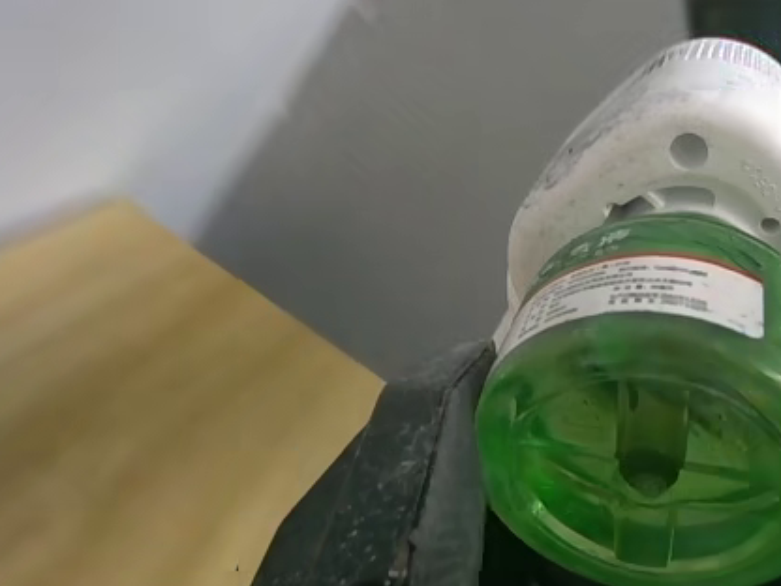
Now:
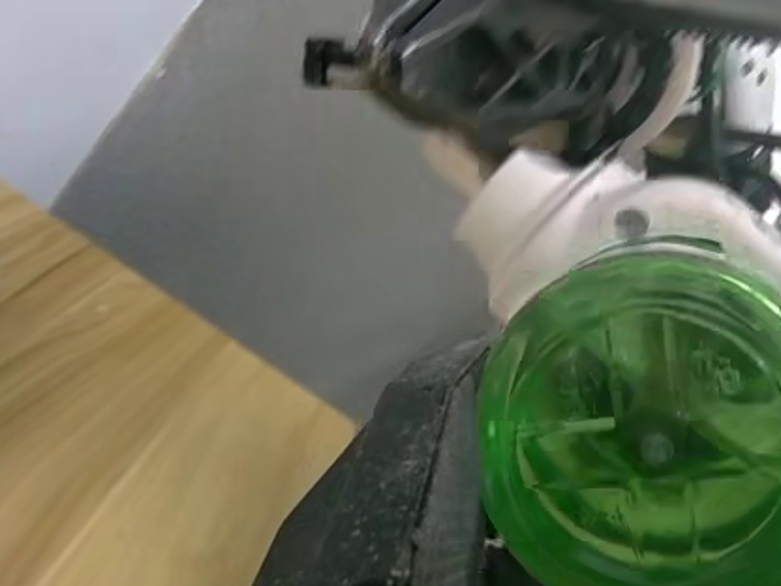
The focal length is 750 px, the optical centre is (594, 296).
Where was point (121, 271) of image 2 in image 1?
[256, 299]
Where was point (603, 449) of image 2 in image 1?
moved
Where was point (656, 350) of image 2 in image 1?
moved
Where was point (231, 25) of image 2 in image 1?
[345, 66]
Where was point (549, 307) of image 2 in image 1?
moved
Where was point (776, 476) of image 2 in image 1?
moved
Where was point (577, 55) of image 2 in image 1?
moved
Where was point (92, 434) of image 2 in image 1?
[239, 449]
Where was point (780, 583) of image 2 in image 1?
moved
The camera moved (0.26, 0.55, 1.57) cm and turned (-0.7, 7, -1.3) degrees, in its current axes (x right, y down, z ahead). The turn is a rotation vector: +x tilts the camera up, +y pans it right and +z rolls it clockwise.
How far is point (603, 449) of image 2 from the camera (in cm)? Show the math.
Match in image 1: it moved, so can't triangulate
Estimated depth ≈ 9.7 cm
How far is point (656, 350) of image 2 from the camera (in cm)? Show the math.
Match in image 1: it moved, so can't triangulate
Estimated depth ≈ 9.4 cm
